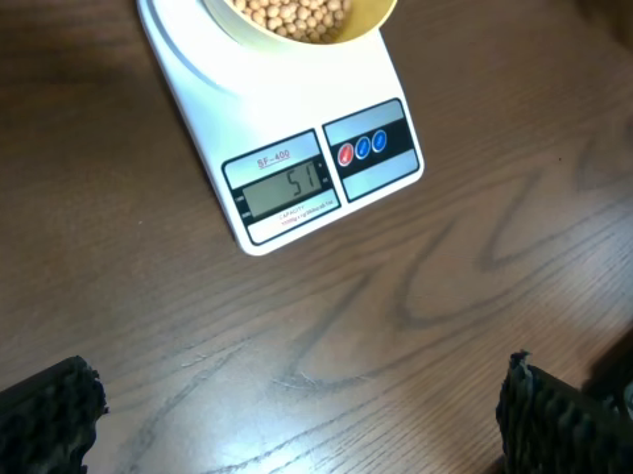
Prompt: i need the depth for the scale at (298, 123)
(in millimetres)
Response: 274 mm

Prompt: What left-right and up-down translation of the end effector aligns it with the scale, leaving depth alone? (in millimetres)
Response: 4 mm to the left, 17 mm up

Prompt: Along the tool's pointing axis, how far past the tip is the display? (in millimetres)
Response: 192 mm

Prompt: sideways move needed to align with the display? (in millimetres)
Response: 7 mm to the left

